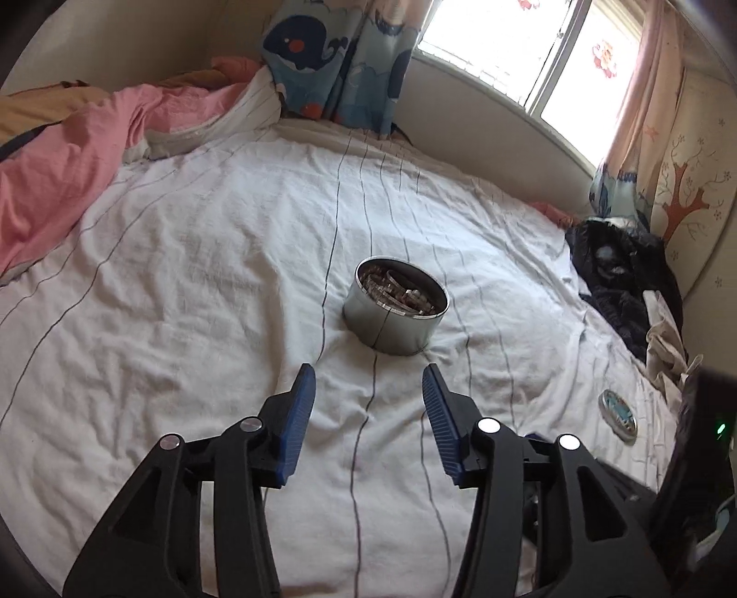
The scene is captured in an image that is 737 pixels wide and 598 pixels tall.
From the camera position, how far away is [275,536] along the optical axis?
0.329ft

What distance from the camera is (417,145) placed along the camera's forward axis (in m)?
0.991

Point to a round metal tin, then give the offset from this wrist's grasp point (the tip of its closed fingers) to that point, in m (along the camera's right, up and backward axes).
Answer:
[396, 313], offset (0.026, 0.023, -0.104)

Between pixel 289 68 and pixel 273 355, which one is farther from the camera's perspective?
pixel 289 68

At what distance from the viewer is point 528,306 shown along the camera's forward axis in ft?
1.337

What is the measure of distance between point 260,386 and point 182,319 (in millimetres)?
82

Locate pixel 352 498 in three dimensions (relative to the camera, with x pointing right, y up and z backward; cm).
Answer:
(-0.8, -11.9, -14.0)

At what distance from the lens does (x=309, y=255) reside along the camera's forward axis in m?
0.309

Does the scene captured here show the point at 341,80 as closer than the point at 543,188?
Yes

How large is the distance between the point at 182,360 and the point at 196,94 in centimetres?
57.2

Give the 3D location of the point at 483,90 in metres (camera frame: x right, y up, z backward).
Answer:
(0.470, 0.841, -0.837)

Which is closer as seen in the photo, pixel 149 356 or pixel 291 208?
pixel 149 356

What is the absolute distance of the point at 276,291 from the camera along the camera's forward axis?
0.226 m

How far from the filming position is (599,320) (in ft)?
1.678

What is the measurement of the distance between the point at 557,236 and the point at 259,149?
1.034 meters

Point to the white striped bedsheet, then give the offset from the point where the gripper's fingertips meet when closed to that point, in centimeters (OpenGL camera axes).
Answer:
(184,299), offset (-14.7, 3.5, -6.6)

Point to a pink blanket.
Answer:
(69,166)

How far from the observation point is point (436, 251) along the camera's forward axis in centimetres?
44.9

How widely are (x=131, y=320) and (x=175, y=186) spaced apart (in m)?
0.257

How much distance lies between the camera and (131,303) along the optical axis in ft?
0.560
